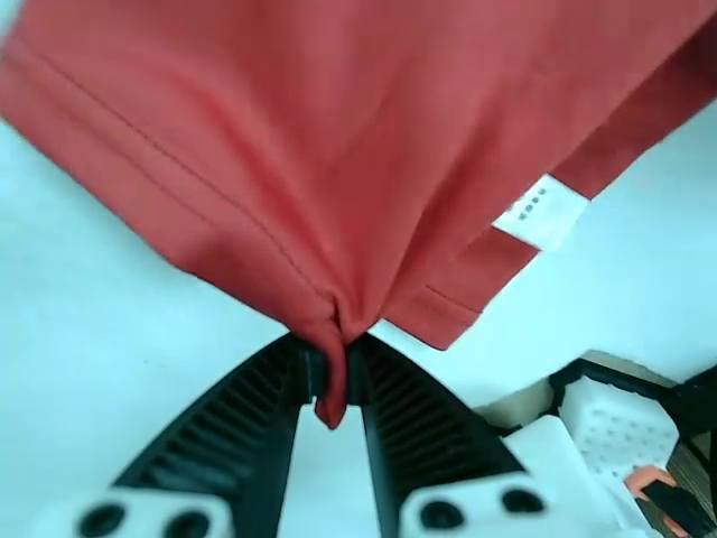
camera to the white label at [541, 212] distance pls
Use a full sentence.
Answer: By my estimate, the white label at [541, 212] is 17.4 cm from the camera.
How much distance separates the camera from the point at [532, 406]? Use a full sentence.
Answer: Looking through the camera, the point at [532, 406] is about 23.8 cm away.
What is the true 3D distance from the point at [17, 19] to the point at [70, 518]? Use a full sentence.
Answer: The vector from the point at [17, 19] to the point at [70, 518] has a length of 12.3 cm.
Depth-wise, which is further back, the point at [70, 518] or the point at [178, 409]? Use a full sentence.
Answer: Measured from the camera, the farther of the point at [70, 518] and the point at [178, 409] is the point at [178, 409].
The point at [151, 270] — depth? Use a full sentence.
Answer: The z-distance from the camera to the point at [151, 270] is 17.6 cm.
